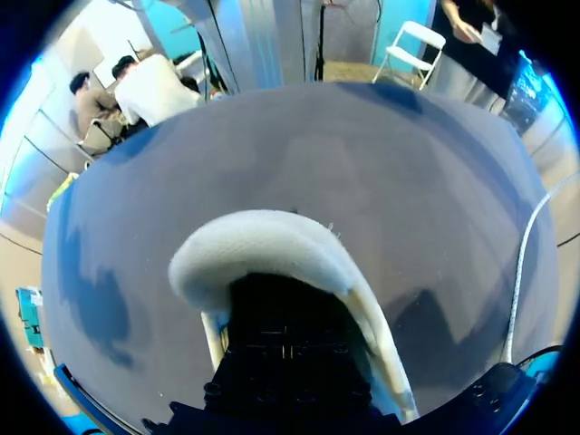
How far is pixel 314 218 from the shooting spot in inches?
6.40

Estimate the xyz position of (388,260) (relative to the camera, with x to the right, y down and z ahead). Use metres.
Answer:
(0.085, 0.033, 0.146)

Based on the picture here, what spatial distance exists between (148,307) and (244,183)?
0.168 metres

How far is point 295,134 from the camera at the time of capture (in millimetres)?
197

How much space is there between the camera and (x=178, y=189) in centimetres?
18.7

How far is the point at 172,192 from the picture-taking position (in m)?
0.187

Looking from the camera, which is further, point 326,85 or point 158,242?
point 326,85

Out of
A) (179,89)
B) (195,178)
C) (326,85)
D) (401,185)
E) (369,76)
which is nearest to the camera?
(401,185)

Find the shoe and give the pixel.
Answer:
(262,243)

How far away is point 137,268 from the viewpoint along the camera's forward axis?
0.161m

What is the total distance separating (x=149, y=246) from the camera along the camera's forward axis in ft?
0.551

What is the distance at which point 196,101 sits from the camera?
3.051ft

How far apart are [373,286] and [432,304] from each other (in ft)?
0.223

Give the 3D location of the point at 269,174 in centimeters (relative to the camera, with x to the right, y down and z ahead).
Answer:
(-1.8, -4.6, 18.2)

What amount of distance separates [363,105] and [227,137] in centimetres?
18.2

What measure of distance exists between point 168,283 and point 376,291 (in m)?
0.191

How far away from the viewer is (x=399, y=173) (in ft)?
0.563

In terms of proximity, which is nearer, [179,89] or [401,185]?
[401,185]
